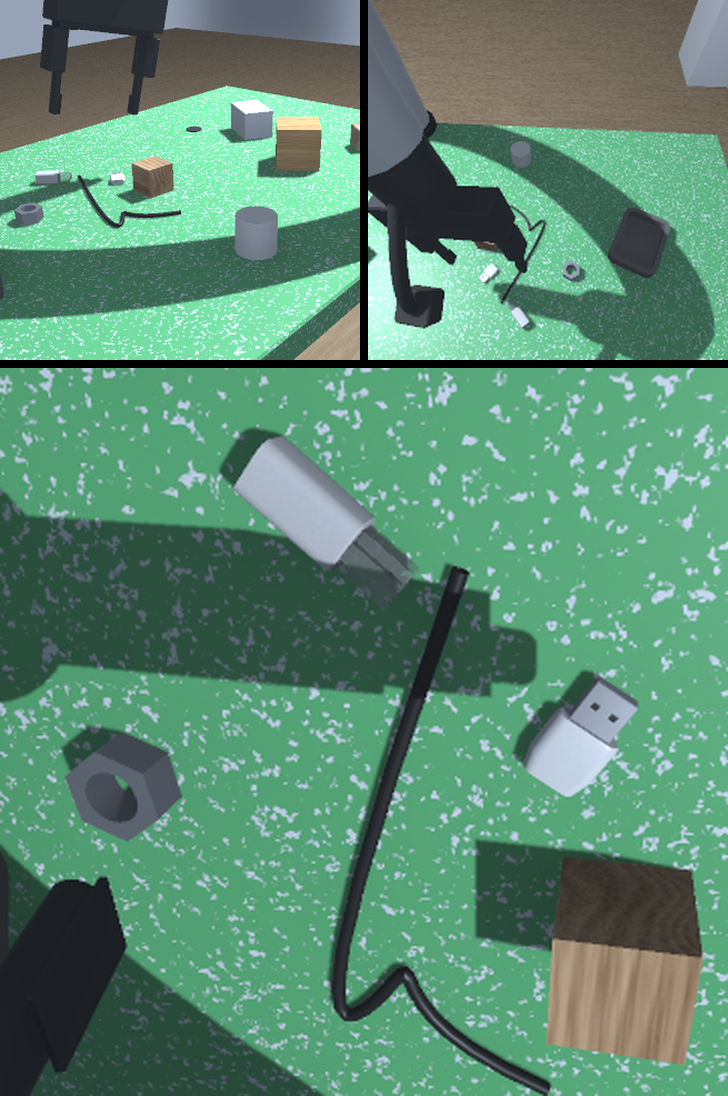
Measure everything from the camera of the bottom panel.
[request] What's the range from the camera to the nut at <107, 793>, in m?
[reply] Approximately 0.240 m.
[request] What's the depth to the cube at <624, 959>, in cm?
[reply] Estimated at 17.5 cm.
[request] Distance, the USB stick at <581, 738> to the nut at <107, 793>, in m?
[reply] Roughly 0.142 m in a straight line.
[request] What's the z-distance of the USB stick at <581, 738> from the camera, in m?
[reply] Its depth is about 0.184 m.
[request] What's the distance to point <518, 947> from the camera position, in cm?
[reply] Roughly 22.7 cm from the viewpoint.
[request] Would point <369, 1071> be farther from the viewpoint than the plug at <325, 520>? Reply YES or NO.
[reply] YES
